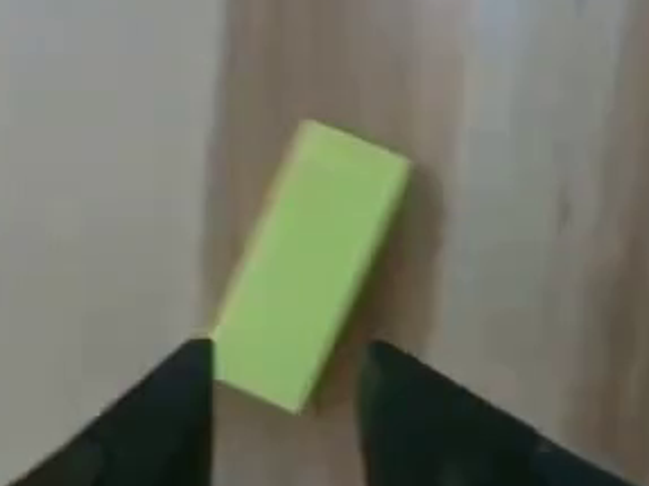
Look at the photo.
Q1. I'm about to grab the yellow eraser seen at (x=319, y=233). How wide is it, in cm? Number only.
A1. 2.0

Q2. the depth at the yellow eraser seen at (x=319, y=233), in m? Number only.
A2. 0.124

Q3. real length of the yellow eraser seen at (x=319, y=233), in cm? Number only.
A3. 4.7

